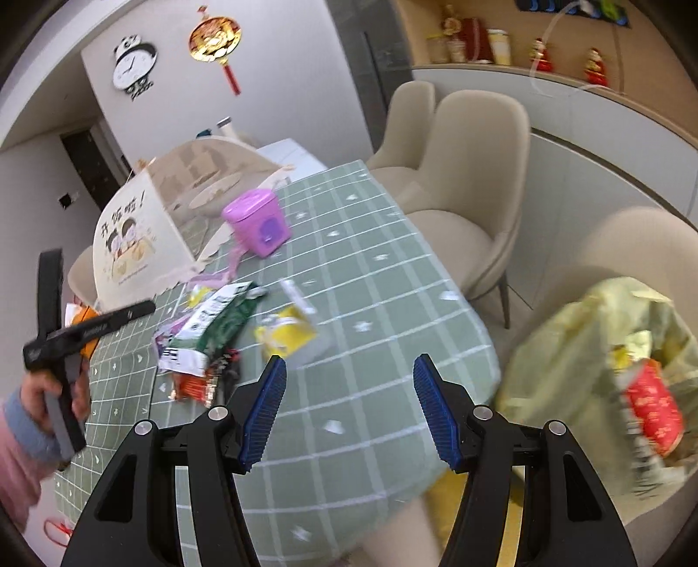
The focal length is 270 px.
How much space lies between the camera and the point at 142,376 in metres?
0.32

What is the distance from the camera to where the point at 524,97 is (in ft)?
1.73

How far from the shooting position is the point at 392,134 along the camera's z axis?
3.801 ft

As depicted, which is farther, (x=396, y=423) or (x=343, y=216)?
(x=343, y=216)

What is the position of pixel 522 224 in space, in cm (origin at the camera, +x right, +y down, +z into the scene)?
(67.1, -26.8, 86.3)

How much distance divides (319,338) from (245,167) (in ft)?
2.02

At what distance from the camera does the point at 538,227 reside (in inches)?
30.70

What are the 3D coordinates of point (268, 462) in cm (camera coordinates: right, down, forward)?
(-7.5, 15.7, 20.8)

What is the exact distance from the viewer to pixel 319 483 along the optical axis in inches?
7.34

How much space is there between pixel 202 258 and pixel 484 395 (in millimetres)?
516

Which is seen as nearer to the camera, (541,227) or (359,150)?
(541,227)

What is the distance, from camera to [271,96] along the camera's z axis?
1.48m

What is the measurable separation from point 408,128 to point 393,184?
0.959 ft

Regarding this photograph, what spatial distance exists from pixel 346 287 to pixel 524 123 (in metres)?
0.64

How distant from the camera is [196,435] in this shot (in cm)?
6.0

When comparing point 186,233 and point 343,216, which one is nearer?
point 343,216

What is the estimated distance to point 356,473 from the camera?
187mm
